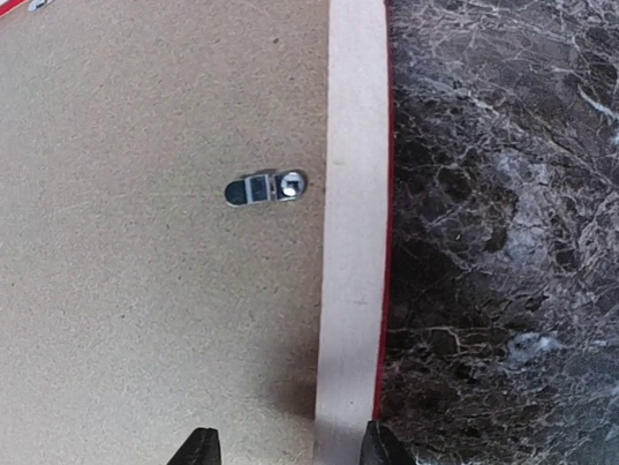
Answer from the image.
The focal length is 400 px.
How far from the camera would you say the surface at (354, 189) is?
Roughly 108 millimeters.

How far from the camera would you say the surface at (499, 214) is?
Roughly 106 millimeters.

How far from the camera would you say the surface at (52, 353) is?
Roughly 136 millimeters.

How far from the camera would you say the surface at (191, 99) is?
Roughly 124 millimeters.

